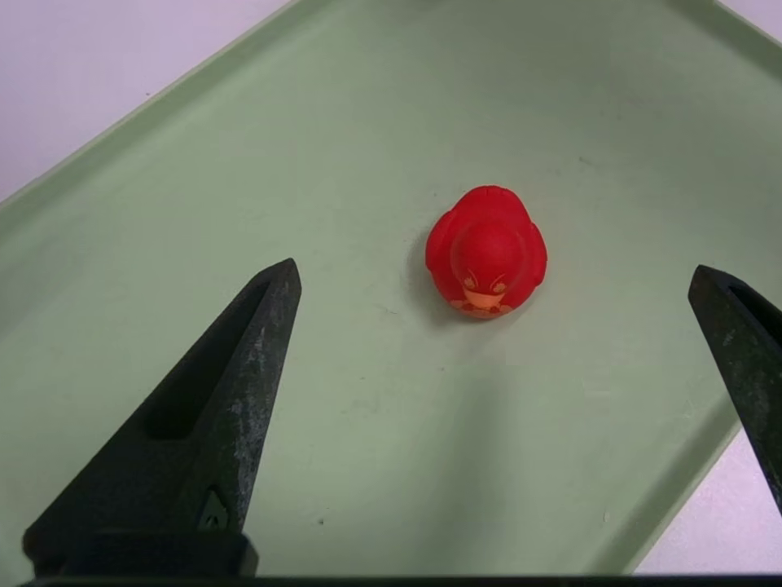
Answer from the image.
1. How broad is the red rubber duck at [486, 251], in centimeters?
About 4.5 cm
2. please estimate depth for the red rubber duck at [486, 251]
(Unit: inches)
About 6.9 in
